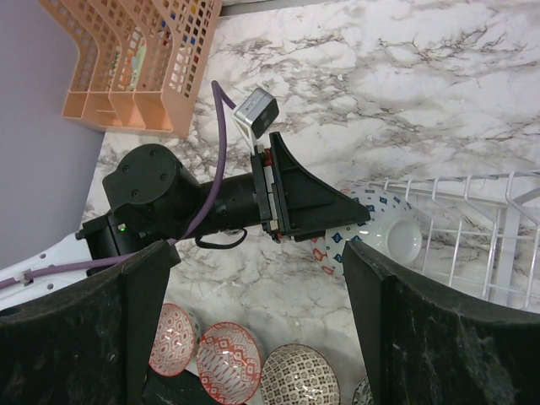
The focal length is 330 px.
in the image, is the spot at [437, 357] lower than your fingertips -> Yes.
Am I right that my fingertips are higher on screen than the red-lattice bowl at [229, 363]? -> Yes.
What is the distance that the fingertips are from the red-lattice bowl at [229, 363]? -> The red-lattice bowl at [229, 363] is 15.9 inches away.
